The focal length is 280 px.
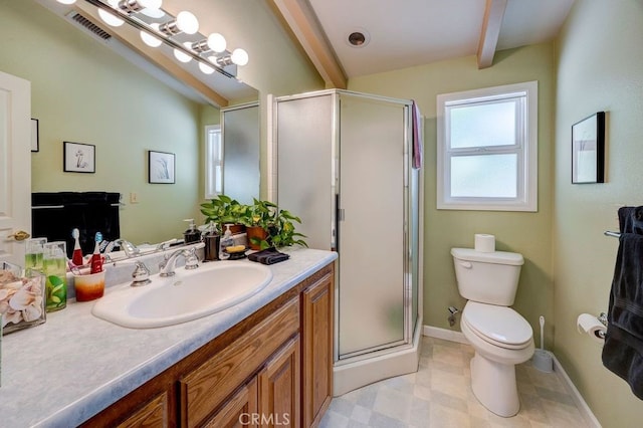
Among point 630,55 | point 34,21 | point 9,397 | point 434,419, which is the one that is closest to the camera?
point 9,397

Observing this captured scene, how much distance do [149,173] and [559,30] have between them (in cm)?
267

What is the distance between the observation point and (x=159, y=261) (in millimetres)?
1146

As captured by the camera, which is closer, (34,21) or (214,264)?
(34,21)

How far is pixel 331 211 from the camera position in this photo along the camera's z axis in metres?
1.74

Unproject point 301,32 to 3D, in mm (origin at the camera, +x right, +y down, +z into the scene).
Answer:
(-133, -1234, 1876)

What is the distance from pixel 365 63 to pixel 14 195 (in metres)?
2.33

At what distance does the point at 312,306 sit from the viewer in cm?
129

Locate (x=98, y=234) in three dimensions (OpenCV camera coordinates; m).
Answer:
(-0.81, 0.07, 1.00)

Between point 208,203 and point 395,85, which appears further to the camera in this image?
point 395,85

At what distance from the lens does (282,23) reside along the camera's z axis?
200 centimetres

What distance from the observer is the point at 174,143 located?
1.23 m

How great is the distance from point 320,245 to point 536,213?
1.63 meters

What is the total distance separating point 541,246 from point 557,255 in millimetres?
123

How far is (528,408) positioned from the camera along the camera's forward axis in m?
1.58

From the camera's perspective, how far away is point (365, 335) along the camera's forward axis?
185 centimetres

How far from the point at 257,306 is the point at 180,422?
1.04 feet

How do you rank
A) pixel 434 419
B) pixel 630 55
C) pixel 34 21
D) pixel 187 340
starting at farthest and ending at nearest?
1. pixel 434 419
2. pixel 630 55
3. pixel 34 21
4. pixel 187 340

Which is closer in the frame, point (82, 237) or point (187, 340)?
point (187, 340)

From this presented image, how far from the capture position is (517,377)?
186 cm

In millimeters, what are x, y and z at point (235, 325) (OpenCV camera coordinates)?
(-249, 321, 797)

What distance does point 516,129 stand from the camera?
7.00ft

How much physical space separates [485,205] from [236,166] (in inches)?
74.1
